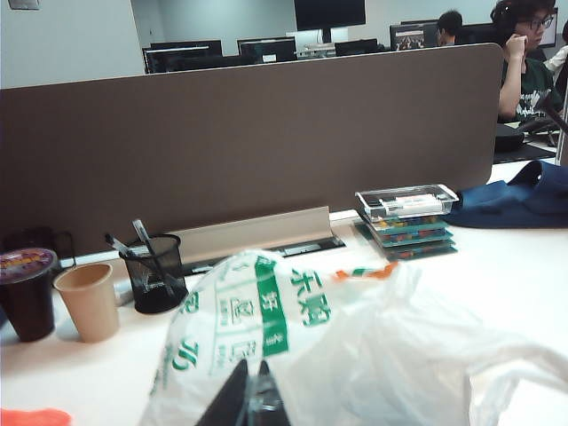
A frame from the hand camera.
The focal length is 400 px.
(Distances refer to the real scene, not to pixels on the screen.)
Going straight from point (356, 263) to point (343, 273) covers 346mm.
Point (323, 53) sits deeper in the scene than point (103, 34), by 1593mm.
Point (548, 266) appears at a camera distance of 652mm.
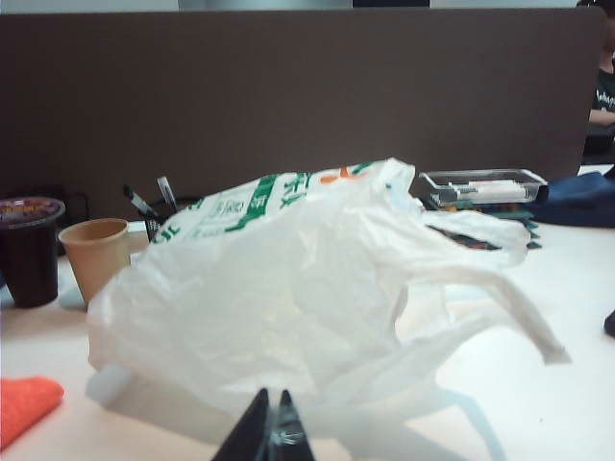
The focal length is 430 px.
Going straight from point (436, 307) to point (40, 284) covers 462mm.
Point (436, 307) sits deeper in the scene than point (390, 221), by 196mm.
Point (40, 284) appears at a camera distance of 523mm.
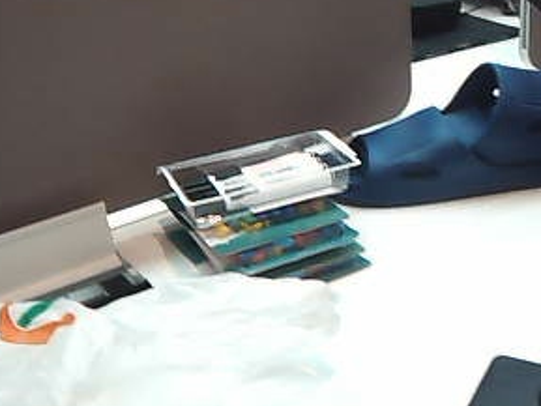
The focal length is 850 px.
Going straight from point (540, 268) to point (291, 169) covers 239mm.
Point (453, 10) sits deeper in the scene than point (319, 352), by 747mm.
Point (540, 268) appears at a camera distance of 740mm.
